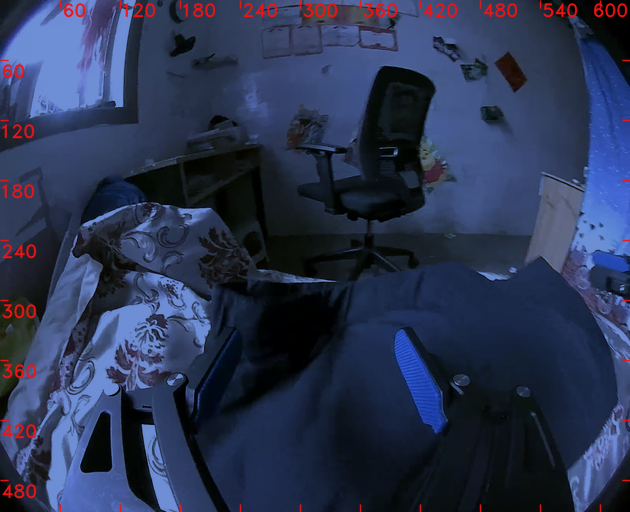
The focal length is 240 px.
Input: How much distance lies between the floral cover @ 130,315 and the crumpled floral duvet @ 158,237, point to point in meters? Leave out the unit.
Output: 0.140
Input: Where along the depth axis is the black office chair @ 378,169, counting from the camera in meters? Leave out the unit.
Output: 0.797
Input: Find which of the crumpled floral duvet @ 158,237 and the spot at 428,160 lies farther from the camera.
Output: spot at 428,160
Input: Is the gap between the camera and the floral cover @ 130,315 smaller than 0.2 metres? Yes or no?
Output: no
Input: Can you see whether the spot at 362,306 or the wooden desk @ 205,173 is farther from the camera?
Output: wooden desk @ 205,173
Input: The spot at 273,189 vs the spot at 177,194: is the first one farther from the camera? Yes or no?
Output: yes
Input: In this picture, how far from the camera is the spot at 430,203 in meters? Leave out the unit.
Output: 1.724
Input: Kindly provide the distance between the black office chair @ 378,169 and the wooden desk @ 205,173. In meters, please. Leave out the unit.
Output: 0.642
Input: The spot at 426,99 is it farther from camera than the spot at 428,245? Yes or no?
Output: no
